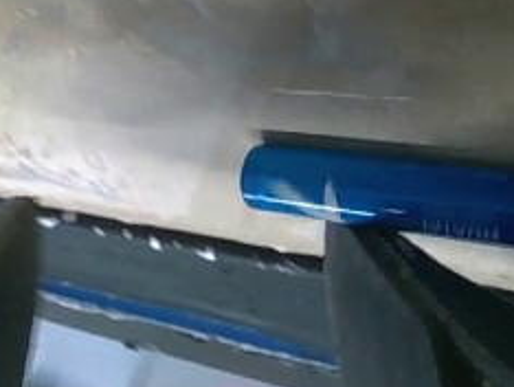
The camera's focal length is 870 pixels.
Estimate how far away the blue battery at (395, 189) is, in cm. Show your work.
Real size ≈ 1.0 cm
Endpoints: (390, 226), (400, 156)
Size in pixels = √((400 - 390)² + (226 - 156)²) = 71 px
Depth = focal length × real size / size in pixels = 870 × 1.0 / 71 = 12.3 cm
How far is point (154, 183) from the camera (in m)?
0.173
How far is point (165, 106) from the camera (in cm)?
13.7
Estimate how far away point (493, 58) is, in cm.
9.4
